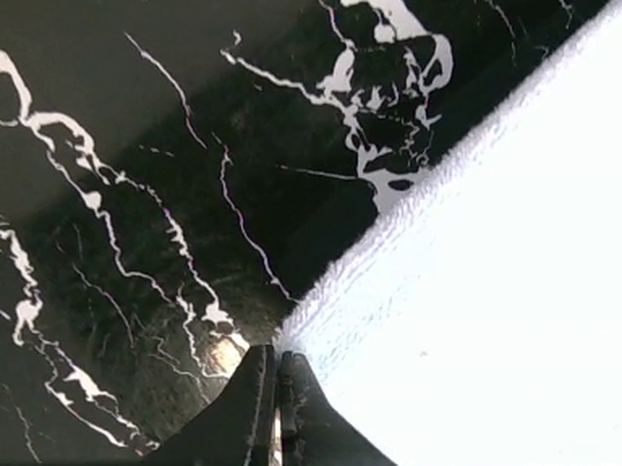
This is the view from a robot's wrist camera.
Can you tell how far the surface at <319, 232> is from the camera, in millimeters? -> Maybe 262 millimeters.
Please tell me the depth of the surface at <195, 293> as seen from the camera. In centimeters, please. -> Its depth is about 26.3 centimeters.
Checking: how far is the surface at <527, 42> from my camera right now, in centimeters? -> It's roughly 25.7 centimeters from the lens.
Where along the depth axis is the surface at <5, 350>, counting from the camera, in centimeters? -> It's 26.4 centimeters away.
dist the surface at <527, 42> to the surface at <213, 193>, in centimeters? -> Around 13.8 centimeters, point to point.
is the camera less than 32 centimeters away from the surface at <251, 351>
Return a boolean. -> True
